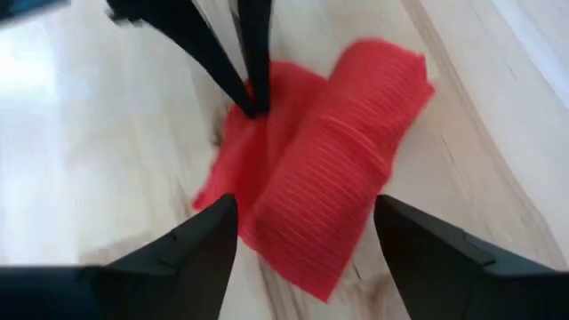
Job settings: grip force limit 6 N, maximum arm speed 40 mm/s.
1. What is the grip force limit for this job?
6 N
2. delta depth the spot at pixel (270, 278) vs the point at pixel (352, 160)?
2.8 cm.
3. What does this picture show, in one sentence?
It shows a bunched or folded red cloth on a light wooden surface, with dark gripper parts around it.
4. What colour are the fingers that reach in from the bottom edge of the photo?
Black or dark grey
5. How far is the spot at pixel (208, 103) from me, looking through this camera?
16.6 cm.
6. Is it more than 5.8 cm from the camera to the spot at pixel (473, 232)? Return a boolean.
True
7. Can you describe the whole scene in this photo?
A piece of red cloth, folded or bunched up, lies on a pale wooden surface. Thin dark prongs reach down to it from the top, and two dark gripper fingers come in from the bottom edge. Parts of the image are blurry.
